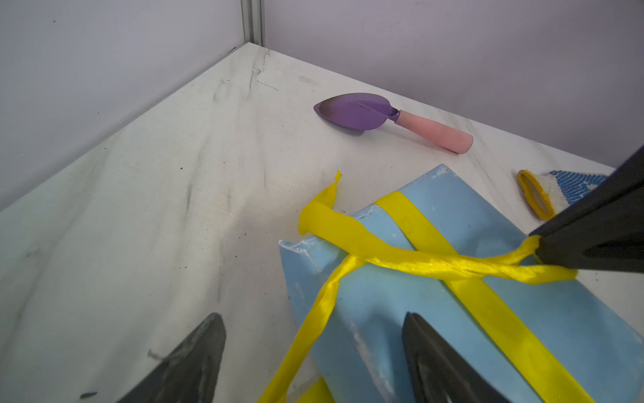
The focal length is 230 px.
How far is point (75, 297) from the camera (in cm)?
15.3
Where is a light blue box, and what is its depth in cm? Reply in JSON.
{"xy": [466, 223], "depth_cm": 13.6}
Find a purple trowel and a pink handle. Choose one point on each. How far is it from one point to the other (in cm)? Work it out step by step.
Purple trowel: at (359, 111), depth ≈ 29.4 cm
Pink handle: at (439, 133), depth ≈ 29.3 cm
Offset in the image plane ≈ 10.8 cm
Depth offset = 29.4 - 29.3 = 0.1 cm
Distance = √(offset in the image plane² + depth offset²) = √(10.8² + 0.1²) = 10.8 cm
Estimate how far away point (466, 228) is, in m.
0.133
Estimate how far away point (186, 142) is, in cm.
24.8
